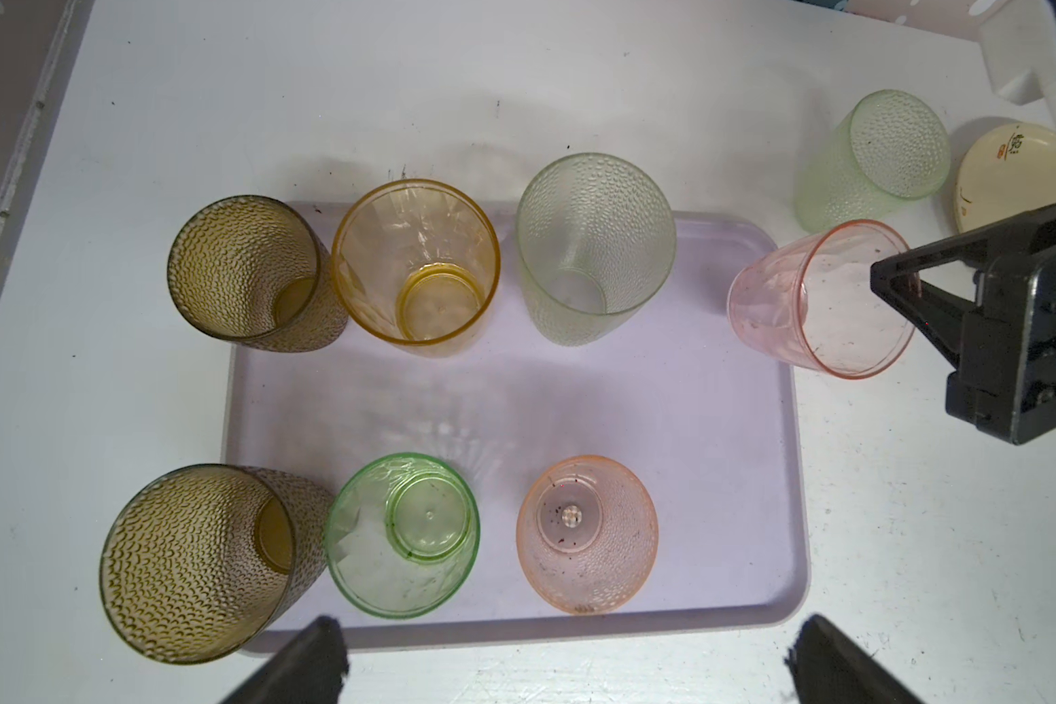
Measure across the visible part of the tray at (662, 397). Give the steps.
Actual span: about 39.0 cm
Edges: (224, 443), (794, 406)
Span in pixels = sqrt((794 - 224)^2 + (443 - 406)^2) = 571 px
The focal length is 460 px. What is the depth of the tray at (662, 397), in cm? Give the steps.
Depth = focal length * actual span / span in pixels = 460 * 39.0 / 571 = 31.4 cm
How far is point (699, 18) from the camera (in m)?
0.388
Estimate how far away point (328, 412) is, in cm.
30.3
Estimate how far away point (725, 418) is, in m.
0.334
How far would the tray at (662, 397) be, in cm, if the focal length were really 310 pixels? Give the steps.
Depth = focal length * actual span / span in pixels = 310 * 39.0 / 571 = 21.2 cm
